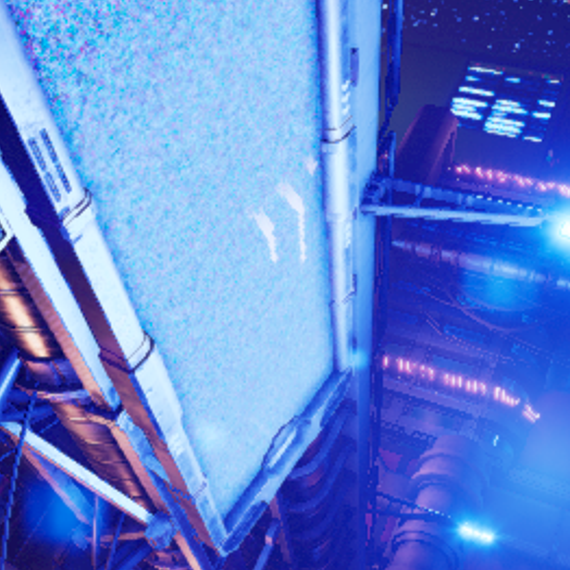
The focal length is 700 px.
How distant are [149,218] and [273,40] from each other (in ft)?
5.30

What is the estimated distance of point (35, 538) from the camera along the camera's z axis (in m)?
13.2

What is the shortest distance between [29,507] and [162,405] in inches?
373

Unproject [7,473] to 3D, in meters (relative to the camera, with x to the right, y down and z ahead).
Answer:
(-5.30, 3.65, 12.97)

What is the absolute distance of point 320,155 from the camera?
658 cm

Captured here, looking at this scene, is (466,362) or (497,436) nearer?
(497,436)

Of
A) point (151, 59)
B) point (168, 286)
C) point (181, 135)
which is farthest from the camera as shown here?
point (168, 286)

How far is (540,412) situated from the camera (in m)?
47.1

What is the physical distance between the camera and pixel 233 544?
26.5 ft

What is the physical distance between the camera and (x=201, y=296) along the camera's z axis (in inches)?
225

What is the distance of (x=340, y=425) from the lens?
12.8 metres

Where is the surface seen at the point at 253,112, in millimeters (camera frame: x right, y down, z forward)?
(-230, -1227, 5418)

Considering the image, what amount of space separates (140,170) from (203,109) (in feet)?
2.19

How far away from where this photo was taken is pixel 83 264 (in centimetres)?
418

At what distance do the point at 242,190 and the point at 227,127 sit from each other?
1.99 feet

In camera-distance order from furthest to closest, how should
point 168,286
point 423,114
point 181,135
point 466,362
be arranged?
point 423,114 > point 466,362 > point 168,286 > point 181,135

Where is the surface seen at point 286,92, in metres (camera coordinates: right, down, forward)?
(0.01, -1.44, 5.71)

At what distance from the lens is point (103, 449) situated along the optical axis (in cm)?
775

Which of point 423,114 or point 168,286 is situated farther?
point 423,114

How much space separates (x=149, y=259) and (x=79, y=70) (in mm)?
1428

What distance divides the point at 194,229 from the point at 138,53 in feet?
4.65

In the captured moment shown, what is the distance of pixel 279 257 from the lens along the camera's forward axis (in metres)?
6.64

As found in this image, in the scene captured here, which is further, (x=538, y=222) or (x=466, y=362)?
(x=466, y=362)
